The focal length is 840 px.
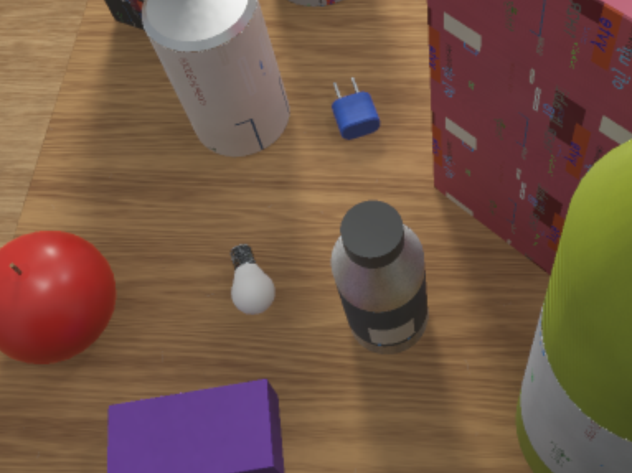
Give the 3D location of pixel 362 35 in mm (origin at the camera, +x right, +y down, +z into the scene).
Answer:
(33, -145, 594)

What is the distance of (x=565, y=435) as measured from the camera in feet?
1.15

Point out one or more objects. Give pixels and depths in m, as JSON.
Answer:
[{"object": "plug", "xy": [355, 114], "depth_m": 0.544}, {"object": "box", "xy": [588, 25], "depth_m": 0.299}, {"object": "bottle", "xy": [380, 277], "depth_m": 0.407}]

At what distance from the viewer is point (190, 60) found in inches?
18.28

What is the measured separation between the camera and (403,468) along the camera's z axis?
464 mm

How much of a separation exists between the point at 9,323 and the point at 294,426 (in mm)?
163

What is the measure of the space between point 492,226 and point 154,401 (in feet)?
0.72

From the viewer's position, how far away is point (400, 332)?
0.46 meters

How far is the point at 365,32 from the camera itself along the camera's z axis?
595 millimetres

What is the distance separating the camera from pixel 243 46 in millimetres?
469

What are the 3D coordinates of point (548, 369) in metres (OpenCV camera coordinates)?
(0.090, 0.052, 0.324)

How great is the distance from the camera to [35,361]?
1.593ft

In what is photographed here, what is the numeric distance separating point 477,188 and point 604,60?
18.1cm

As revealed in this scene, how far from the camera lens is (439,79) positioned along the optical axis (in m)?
0.42
